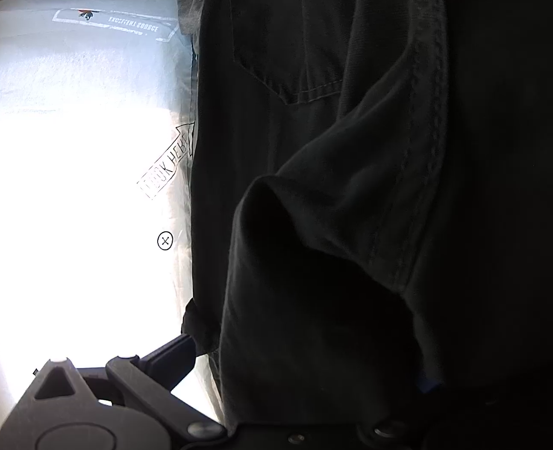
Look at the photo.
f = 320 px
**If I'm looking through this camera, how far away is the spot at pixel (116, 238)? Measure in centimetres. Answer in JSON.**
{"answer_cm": 38.1}

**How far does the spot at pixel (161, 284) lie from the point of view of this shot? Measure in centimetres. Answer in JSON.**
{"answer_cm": 40.8}

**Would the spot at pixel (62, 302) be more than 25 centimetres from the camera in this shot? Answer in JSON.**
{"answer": true}

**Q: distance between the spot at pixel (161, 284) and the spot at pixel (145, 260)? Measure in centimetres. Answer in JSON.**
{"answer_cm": 3.9}

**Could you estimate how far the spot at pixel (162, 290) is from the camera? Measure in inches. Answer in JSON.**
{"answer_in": 16.1}

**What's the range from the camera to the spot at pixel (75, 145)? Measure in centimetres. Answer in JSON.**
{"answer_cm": 35.6}

